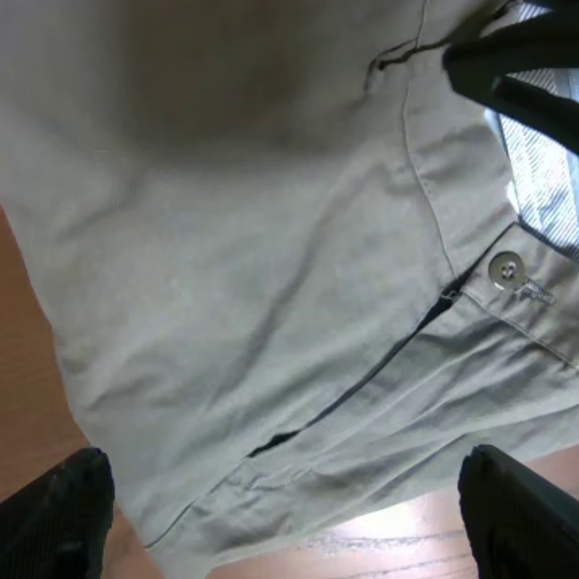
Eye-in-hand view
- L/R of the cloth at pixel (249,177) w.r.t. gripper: Left
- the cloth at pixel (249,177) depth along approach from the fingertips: 114 millimetres
